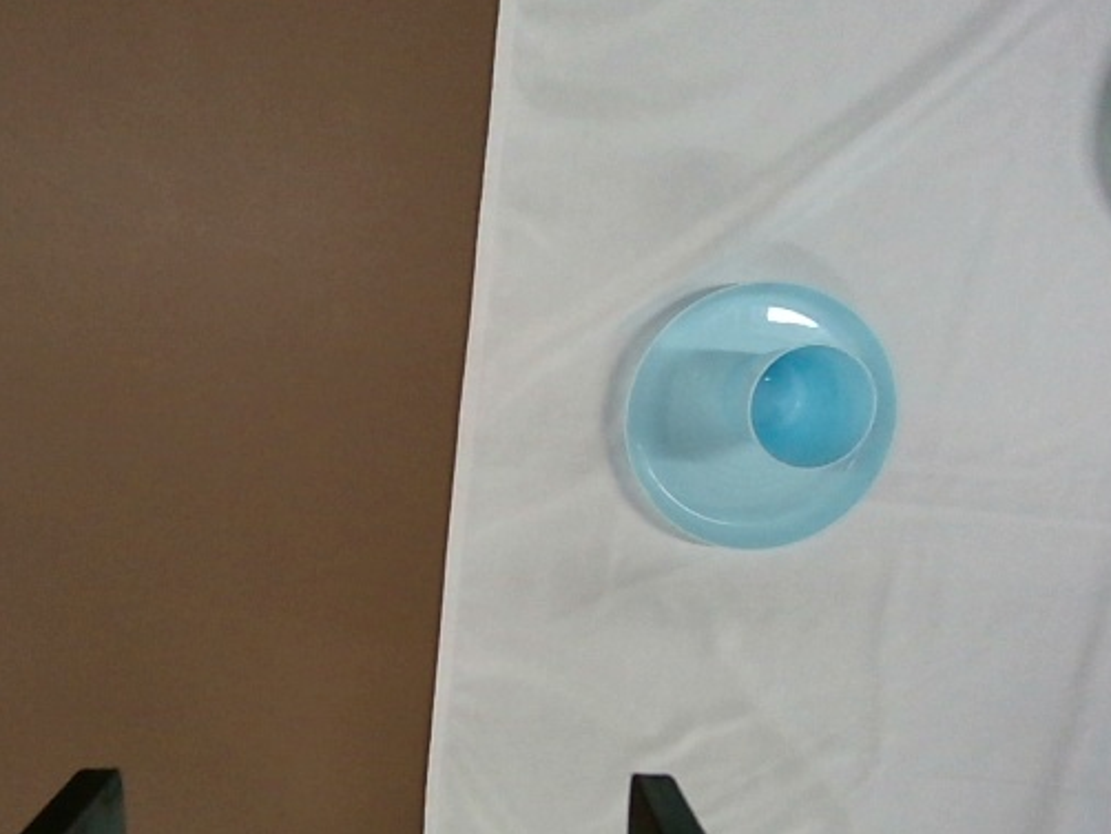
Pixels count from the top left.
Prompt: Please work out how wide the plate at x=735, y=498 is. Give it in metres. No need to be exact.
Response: 0.19 metres

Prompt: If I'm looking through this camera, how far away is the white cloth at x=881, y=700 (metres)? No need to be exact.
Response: 0.64 metres

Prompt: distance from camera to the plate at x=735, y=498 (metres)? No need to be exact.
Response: 0.60 metres

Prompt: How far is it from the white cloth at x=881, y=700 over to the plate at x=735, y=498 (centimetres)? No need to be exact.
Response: 20 centimetres

